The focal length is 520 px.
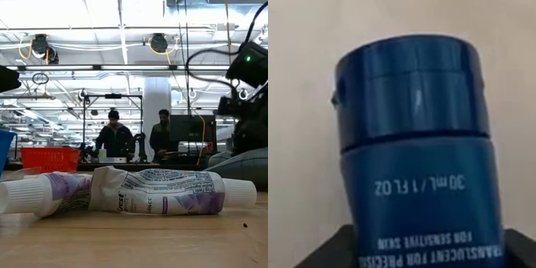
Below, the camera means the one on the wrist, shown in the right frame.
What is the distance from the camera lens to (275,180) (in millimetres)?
120

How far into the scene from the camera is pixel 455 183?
0.285 feet

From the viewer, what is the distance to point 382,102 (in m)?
0.089

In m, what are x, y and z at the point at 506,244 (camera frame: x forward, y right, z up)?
(0.094, 0.019, -0.020)

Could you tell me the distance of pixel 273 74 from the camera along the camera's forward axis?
0.423ft

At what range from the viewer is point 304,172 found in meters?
0.121

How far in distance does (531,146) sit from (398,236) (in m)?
0.058

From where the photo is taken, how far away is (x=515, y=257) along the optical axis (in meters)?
0.089

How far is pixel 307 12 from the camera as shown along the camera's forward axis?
136 millimetres

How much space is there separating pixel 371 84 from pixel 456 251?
0.032 metres

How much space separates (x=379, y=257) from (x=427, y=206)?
12mm

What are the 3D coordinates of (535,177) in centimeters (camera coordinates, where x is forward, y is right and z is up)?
(12.8, 3.2, -1.1)

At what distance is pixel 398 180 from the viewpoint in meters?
0.086

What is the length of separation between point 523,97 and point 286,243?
6.9 cm

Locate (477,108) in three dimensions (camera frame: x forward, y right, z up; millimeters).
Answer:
(95, 13, 4)

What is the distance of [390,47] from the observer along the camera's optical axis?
91mm
